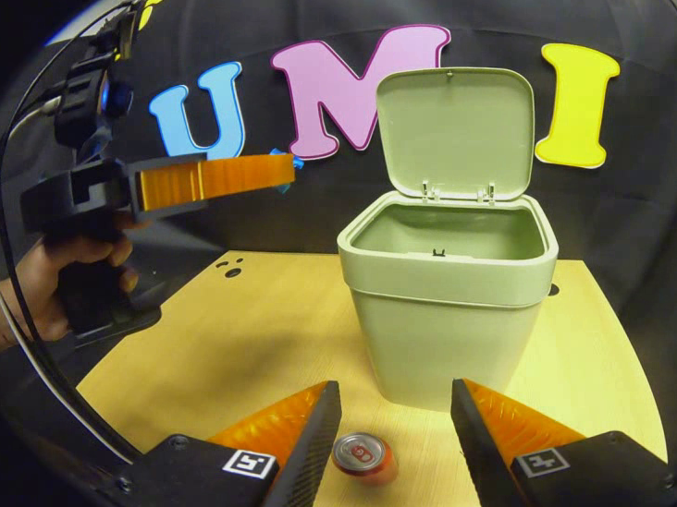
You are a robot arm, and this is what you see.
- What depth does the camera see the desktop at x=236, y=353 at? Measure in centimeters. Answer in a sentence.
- The distance between the lens and the desktop at x=236, y=353 is 51.6 cm.
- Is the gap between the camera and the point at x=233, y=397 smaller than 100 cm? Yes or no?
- Yes
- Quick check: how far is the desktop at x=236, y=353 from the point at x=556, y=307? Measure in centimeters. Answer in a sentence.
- The estimated distance from the point at x=556, y=307 to the desktop at x=236, y=353 is 61.9 cm.
